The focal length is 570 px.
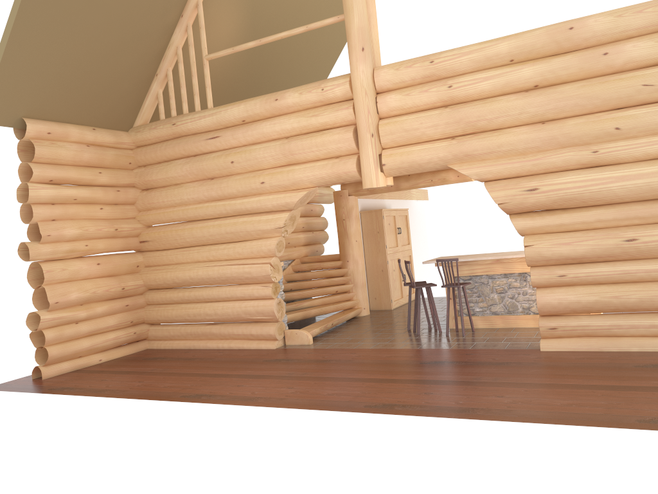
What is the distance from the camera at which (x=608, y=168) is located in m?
7.58

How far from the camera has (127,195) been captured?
11222 mm

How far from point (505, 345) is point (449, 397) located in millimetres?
2627

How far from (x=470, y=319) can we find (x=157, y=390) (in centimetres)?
525

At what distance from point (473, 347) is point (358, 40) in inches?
201

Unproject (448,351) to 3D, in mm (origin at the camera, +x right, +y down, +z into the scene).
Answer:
(1789, 1567, 8551)

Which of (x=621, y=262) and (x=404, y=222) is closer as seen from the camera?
(x=621, y=262)

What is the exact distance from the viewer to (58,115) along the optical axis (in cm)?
1002

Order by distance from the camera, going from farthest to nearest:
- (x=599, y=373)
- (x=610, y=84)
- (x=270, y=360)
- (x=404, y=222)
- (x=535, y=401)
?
(x=404, y=222) → (x=270, y=360) → (x=610, y=84) → (x=599, y=373) → (x=535, y=401)

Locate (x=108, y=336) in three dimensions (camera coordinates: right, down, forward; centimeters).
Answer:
(-413, 168, 1070)

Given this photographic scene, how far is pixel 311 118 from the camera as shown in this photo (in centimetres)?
959

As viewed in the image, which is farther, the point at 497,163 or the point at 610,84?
the point at 497,163

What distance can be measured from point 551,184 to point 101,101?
7.99 metres

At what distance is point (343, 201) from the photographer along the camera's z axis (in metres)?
13.0

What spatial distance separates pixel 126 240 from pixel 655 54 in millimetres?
9425

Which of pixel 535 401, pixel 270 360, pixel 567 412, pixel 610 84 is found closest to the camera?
pixel 567 412

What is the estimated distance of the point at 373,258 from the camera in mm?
13707

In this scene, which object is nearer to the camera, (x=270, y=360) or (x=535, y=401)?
(x=535, y=401)

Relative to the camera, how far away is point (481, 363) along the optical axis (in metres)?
7.66

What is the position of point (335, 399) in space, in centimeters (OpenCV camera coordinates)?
(8, 178, 667)

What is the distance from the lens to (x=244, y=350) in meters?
10.3

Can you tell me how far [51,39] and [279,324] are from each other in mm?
6004

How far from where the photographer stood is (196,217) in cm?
1090
